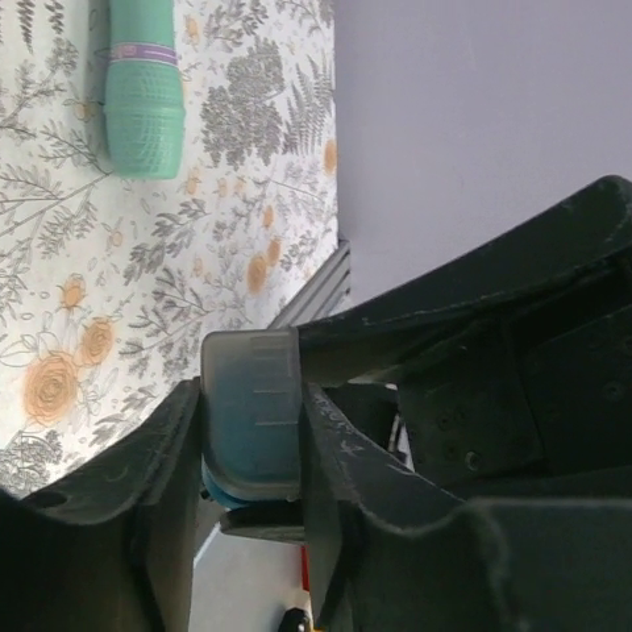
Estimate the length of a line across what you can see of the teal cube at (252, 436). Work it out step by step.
Physical size ≈ 3.9 cm
Edge pixels: (249, 330), (255, 500)
Size in the image = √((255 - 249)² + (500 - 330)²) = 170 px
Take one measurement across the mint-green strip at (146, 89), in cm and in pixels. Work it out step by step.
Physical size ≈ 4.1 cm
Edge pixels: (104, 89), (182, 89)
Size in the image = 182 - 104 = 78 px
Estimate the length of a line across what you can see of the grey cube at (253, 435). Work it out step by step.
Physical size ≈ 3.9 cm
Edge pixels: (249, 331), (256, 501)
Size in the image = √((256 - 249)² + (501 - 331)²) = 170 px
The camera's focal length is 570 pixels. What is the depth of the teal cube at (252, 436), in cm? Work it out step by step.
Depth = focal length × physical size / size in the image = 570 × 3.9 / 170 = 13.1 cm
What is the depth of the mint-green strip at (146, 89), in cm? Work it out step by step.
Depth = focal length × physical size / size in the image = 570 × 4.1 / 78 = 30.0 cm
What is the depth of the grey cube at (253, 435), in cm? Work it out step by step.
Depth = focal length × physical size / size in the image = 570 × 3.9 / 170 = 13.1 cm
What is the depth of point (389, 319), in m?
0.16
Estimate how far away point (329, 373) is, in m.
0.18
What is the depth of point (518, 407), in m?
0.16
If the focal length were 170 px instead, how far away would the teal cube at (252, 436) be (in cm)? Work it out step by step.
Depth = focal length × physical size / size in the image = 170 × 3.9 / 170 = 3.9 cm
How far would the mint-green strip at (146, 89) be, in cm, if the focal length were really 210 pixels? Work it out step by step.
Depth = focal length × physical size / size in the image = 210 × 4.1 / 78 = 11.0 cm
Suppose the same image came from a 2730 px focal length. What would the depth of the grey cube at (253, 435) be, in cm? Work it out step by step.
Depth = focal length × physical size / size in the image = 2730 × 3.9 / 170 = 62.6 cm
